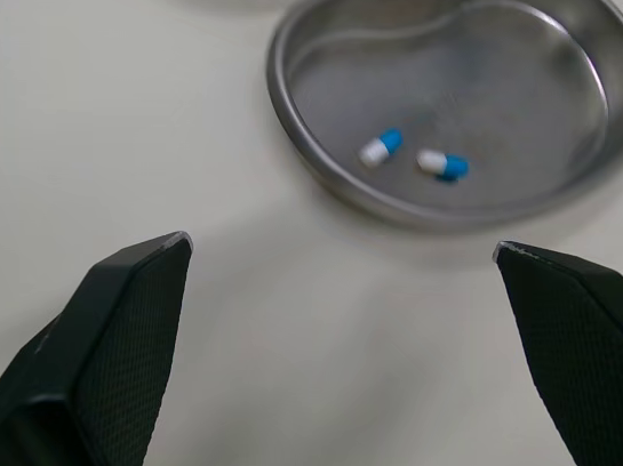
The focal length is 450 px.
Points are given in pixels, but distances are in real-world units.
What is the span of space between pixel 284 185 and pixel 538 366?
0.352ft

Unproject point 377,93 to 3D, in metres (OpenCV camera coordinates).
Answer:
(0.028, -0.059, 0.188)

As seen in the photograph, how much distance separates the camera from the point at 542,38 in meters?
0.213

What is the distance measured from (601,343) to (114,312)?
0.072 meters

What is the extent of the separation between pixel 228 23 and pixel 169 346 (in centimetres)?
14.8

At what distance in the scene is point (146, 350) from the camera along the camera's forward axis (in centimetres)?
7.4

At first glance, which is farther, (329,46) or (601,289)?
(329,46)

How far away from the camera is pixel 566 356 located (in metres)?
0.076

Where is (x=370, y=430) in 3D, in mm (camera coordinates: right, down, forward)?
(17, 57, 130)

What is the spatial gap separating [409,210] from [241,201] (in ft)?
0.196

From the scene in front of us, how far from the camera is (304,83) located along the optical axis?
0.595 ft

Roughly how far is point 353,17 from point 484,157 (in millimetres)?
82

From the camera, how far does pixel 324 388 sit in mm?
136

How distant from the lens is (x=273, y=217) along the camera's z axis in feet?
0.533

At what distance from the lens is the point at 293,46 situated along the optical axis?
17.3 cm

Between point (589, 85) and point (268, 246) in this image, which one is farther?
point (589, 85)

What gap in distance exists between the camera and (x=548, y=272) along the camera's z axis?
0.082 metres

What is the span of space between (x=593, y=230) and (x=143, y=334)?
0.182 meters

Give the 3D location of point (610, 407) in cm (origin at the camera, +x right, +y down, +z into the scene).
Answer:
(4.4, 2.5, 6.5)

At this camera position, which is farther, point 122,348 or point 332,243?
point 332,243

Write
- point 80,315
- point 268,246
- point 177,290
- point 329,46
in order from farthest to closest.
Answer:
1. point 329,46
2. point 268,246
3. point 177,290
4. point 80,315

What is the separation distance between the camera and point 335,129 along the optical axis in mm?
178

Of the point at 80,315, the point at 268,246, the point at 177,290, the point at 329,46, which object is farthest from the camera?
the point at 329,46
